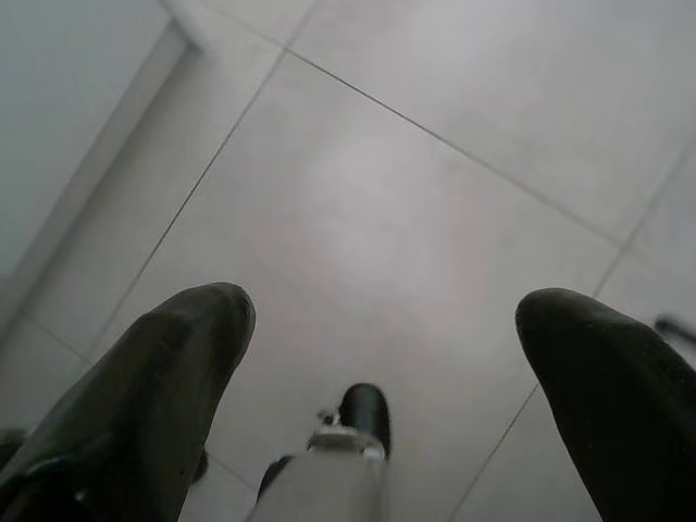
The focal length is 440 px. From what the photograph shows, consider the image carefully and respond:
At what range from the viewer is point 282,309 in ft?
2.014

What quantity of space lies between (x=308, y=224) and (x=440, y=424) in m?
0.324

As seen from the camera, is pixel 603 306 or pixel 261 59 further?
pixel 261 59

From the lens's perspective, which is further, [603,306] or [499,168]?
[499,168]

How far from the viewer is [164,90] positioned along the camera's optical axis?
2.156ft

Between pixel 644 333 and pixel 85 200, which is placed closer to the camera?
pixel 644 333

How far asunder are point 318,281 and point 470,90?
334mm

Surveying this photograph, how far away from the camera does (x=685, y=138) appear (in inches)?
22.36

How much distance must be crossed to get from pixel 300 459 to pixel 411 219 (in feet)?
1.348

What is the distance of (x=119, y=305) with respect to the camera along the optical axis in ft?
2.117

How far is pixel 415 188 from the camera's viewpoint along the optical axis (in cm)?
60.5

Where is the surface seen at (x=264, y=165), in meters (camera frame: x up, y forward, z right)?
(0.130, 0.631, -0.120)

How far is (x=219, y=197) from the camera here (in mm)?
637

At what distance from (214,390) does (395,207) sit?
1.762 ft

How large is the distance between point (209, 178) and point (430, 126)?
325 mm

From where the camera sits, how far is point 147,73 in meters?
0.590

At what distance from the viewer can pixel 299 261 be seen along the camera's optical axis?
61.6 cm

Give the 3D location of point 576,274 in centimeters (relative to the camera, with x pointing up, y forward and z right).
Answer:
(-2.4, 58.0, 30.3)

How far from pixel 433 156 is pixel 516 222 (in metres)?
0.143

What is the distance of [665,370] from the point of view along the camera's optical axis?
6.3 centimetres

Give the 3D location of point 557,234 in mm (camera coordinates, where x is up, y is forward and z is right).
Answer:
(30, 583, 279)
